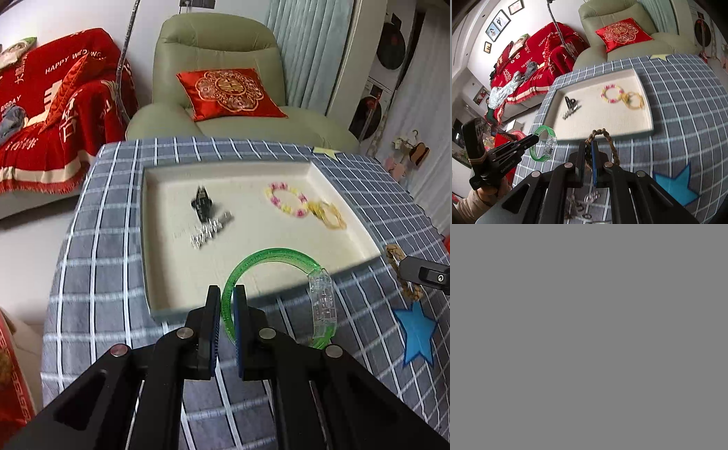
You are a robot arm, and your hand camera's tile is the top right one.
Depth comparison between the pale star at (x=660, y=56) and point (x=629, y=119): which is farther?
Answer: pale star at (x=660, y=56)
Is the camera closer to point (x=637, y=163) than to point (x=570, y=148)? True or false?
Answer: True
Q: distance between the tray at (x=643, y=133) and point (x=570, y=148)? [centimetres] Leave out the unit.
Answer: 17.8
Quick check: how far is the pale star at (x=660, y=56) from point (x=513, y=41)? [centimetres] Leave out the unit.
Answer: 228.4
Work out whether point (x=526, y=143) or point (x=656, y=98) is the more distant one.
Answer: point (x=656, y=98)
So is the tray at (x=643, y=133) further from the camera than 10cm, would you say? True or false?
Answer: True
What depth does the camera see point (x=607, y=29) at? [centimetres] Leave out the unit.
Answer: 70.4
